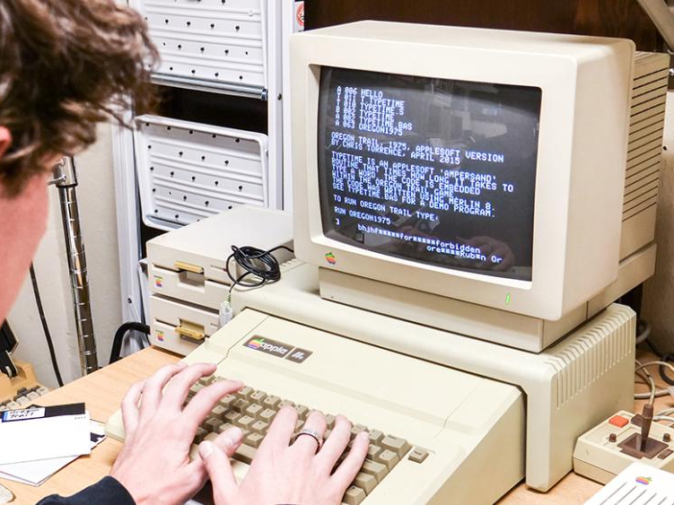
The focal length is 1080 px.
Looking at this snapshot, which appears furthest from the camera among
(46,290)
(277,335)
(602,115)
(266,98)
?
(46,290)

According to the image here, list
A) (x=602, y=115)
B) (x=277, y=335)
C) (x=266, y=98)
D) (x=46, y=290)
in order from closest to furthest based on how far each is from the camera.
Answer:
(x=602, y=115)
(x=277, y=335)
(x=266, y=98)
(x=46, y=290)

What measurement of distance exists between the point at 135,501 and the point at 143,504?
1 cm

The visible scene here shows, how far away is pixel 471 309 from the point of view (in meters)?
1.40

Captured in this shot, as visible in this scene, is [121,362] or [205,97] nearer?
[121,362]

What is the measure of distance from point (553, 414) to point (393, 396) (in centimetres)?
19

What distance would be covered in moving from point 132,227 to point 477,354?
1.12 m

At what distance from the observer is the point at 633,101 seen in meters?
1.39

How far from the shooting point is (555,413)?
52.2 inches

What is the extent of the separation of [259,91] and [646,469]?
3.36 feet

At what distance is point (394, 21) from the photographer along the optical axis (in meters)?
1.68

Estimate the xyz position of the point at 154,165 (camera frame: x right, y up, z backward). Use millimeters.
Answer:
(-372, 178, -2202)

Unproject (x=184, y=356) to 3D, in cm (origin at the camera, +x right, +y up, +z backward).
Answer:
(-25, -17, -175)

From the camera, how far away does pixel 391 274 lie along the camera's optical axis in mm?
1420

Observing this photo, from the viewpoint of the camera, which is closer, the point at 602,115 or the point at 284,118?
the point at 602,115

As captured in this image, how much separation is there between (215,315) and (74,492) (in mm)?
437

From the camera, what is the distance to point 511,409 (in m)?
1.31

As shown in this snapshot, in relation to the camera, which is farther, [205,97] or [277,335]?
[205,97]

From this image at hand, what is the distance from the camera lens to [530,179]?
1.27 metres

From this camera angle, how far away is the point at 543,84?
1.21m

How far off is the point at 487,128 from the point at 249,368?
0.46m

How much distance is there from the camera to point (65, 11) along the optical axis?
2.31ft

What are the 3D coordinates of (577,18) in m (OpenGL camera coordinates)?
(0.33, 0.33, -1.51)
